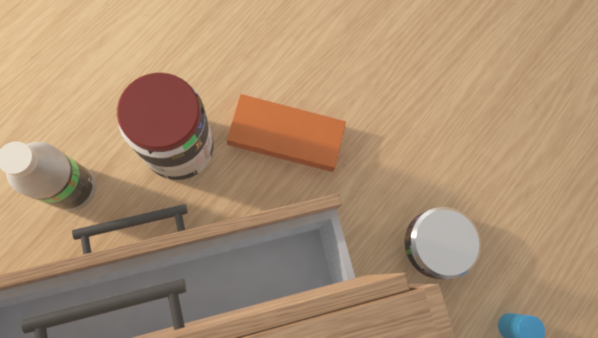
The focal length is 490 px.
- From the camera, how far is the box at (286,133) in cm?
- 59.8 cm
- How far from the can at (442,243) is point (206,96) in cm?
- 34.3 cm
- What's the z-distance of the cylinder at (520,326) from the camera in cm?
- 54.7 cm
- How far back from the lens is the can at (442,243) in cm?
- 57.2 cm
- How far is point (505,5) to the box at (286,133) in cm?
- 37.6 cm
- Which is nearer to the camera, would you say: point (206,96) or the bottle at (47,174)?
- the bottle at (47,174)
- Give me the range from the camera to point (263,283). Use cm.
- 56.4 cm
